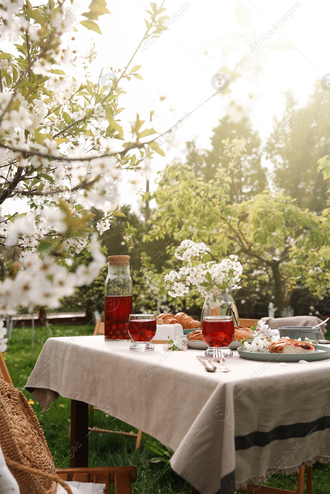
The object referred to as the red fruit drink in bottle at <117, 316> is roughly 0.14 m long.
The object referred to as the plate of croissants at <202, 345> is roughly 0.22 m long.
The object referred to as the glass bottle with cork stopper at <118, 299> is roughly 0.29 m long.
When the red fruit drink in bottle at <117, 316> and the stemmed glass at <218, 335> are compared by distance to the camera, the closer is the stemmed glass.
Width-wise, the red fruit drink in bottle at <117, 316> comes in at 0.08 m.
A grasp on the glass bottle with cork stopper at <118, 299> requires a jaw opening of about 0.09 m.
